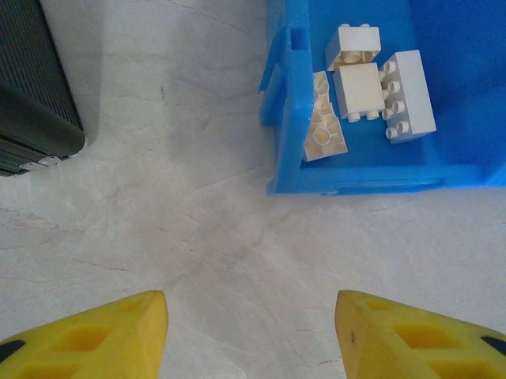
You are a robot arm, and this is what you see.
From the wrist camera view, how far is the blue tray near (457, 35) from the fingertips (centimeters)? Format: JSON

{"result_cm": 26.5}

